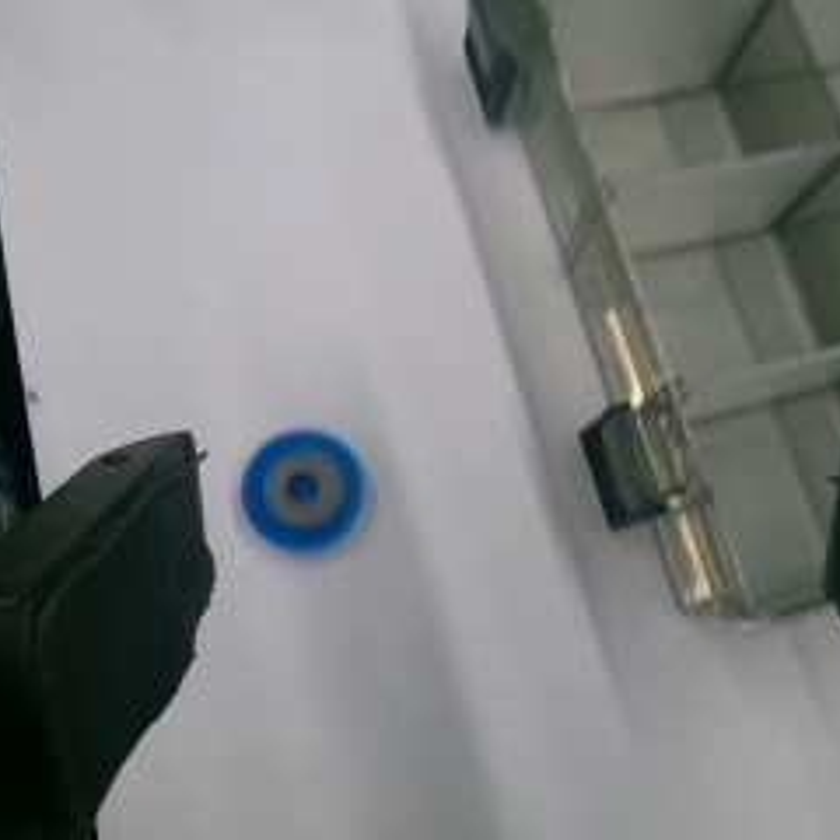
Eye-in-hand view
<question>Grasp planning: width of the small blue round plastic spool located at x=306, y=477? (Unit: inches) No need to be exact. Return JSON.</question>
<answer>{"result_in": 1}</answer>
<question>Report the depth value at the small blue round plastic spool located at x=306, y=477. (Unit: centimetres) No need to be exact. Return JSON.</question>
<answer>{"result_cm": 18}</answer>
